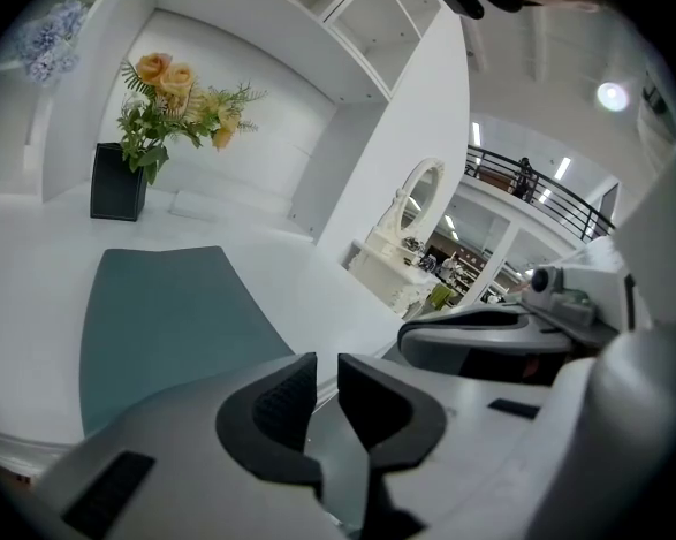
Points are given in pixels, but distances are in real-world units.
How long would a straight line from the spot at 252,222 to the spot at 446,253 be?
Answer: Roughly 531.4 centimeters.
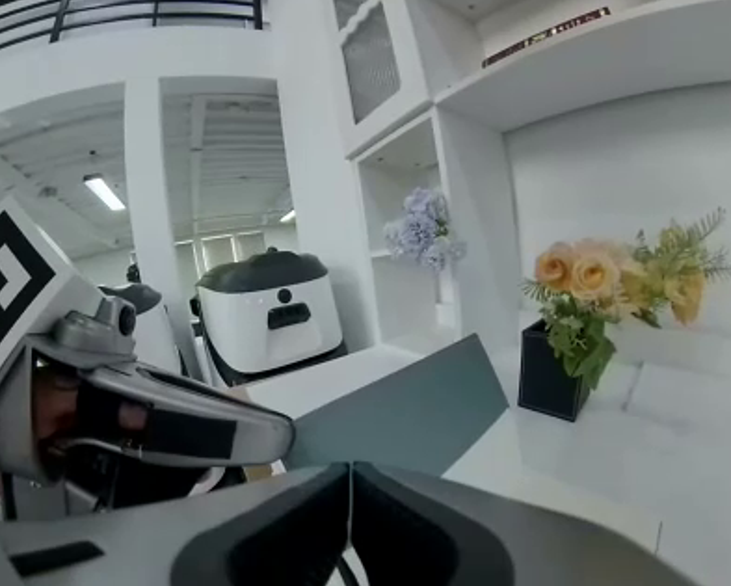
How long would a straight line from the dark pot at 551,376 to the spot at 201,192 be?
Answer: Roughly 448.7 centimeters.
